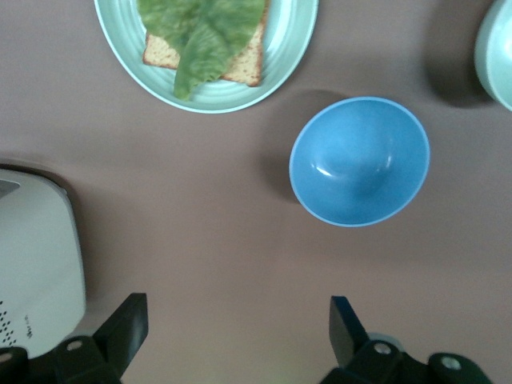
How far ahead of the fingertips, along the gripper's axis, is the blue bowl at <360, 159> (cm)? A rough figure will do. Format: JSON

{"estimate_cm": 19}

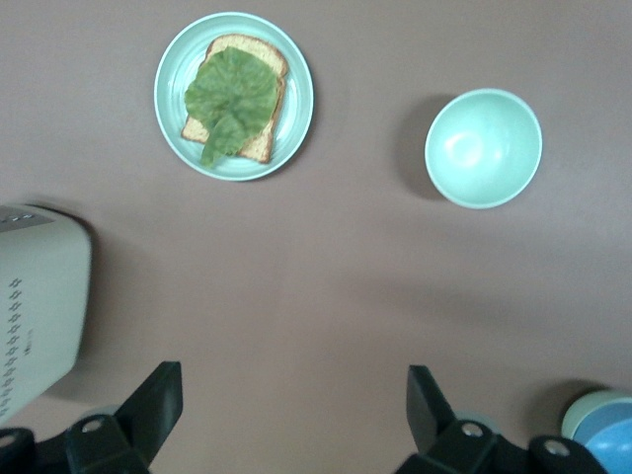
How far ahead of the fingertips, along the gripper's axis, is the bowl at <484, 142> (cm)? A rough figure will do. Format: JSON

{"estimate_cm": 33}

